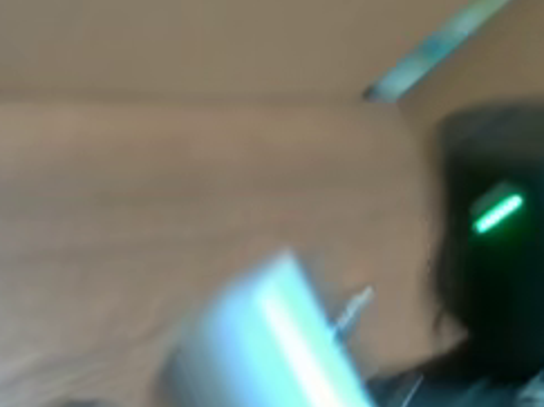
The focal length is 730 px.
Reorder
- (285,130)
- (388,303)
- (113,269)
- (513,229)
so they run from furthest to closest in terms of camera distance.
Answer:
1. (285,130)
2. (388,303)
3. (113,269)
4. (513,229)

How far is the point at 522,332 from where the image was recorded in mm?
190

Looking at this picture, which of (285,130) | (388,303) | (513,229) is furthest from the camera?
(285,130)

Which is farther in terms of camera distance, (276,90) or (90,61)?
(276,90)

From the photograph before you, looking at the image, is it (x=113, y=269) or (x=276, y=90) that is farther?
(x=276, y=90)

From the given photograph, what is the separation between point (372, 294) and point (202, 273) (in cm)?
22.3

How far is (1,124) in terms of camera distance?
69.2 centimetres

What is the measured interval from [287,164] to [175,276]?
0.235 metres

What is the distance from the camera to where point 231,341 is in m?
0.122

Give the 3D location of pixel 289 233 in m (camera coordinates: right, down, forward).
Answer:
(0.022, 0.034, 0.825)

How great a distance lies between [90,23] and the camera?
664 mm

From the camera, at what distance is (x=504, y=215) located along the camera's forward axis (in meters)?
0.179

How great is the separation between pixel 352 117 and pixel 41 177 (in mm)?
465

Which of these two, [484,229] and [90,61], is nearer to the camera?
[484,229]

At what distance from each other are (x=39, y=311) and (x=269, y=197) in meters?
0.305

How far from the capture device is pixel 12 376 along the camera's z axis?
1.906 ft

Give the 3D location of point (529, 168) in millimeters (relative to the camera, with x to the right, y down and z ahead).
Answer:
(63, -8, 172)

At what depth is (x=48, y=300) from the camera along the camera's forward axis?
62.9 centimetres

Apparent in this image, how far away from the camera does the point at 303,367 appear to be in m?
0.120

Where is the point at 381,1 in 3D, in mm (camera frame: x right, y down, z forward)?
(127, -233, 825)

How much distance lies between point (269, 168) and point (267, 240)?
0.102 metres

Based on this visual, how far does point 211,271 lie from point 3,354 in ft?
0.717

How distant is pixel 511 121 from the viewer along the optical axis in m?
0.191
